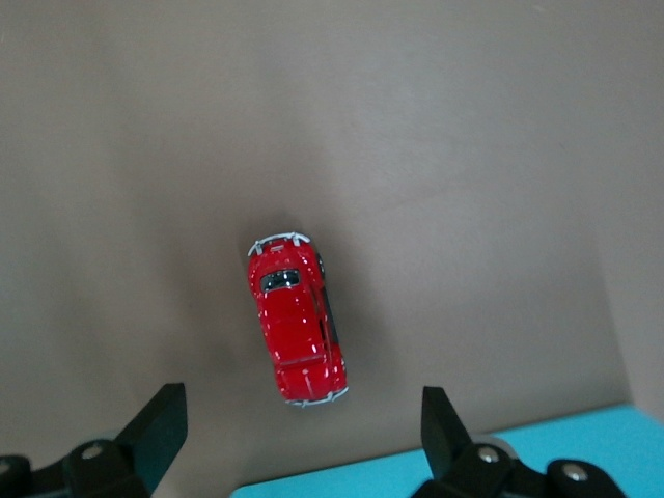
The car @ <299, 316> appears at a camera distance of twenty-four centimetres.
The spot at pixel <257, 211> appears at a camera distance of twenty-six centimetres.
The spot at pixel <644, 18> appears at a camera distance of twenty-four centimetres.
The spot at pixel <212, 17> appears at a camera distance of twenty-four centimetres.
